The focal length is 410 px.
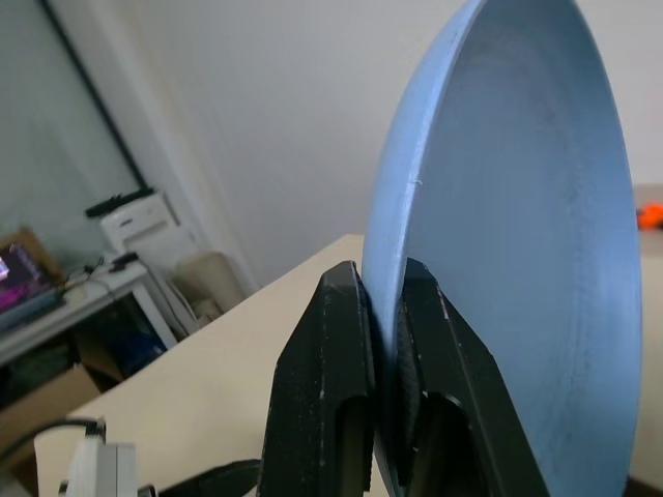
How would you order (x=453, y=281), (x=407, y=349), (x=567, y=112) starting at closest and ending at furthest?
(x=407, y=349) → (x=453, y=281) → (x=567, y=112)

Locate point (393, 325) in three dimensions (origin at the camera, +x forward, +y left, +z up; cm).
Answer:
(6.9, -1.1, -1.3)

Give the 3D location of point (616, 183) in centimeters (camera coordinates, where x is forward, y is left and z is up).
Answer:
(19.4, -14.0, 3.1)

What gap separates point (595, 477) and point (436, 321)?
15.0 centimetres

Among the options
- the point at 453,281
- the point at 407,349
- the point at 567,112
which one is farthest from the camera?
the point at 567,112

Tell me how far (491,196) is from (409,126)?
74 mm

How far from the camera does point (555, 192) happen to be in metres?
0.181

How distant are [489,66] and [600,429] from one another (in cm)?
15.8

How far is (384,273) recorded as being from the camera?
0.234 feet

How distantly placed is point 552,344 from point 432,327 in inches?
5.77

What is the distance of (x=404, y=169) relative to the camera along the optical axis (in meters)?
0.073

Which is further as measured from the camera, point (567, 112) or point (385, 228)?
point (567, 112)

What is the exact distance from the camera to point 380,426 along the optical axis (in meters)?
0.068

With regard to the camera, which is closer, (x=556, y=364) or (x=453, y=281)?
(x=453, y=281)

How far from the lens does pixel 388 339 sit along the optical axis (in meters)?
0.069

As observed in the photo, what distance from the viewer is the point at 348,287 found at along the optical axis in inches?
2.90

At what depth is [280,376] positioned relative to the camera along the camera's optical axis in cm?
6.2

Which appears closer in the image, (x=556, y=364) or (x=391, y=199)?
(x=391, y=199)

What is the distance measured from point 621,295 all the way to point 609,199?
4.7 cm

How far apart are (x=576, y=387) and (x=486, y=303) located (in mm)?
81

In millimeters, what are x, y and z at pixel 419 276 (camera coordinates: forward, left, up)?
(78, -18, -5)

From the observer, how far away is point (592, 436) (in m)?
0.172

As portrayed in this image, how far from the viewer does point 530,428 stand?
164 millimetres
